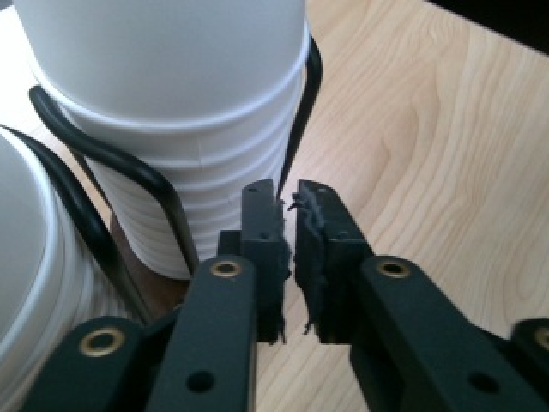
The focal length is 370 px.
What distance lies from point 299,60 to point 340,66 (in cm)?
23.3

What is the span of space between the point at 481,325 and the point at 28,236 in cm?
24.4

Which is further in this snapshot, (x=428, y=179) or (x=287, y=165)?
(x=428, y=179)

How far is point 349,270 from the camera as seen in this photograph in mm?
79

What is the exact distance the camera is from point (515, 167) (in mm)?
296

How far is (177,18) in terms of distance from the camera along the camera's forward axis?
0.256 feet

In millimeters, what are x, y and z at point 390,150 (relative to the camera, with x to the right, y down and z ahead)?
(88, -42, 290)

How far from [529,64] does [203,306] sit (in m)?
0.41

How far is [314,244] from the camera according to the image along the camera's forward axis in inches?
3.24

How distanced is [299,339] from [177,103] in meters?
0.16

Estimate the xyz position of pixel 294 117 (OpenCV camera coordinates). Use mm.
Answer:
(9, -41, 173)

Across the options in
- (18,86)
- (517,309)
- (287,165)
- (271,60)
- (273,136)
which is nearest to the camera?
(271,60)

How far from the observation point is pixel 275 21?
94 millimetres

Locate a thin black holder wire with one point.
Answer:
(299,129)

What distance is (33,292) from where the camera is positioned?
7.5 centimetres

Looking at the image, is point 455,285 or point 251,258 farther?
point 455,285

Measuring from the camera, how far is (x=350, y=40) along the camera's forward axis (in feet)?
1.15

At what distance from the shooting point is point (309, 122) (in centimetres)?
29.5
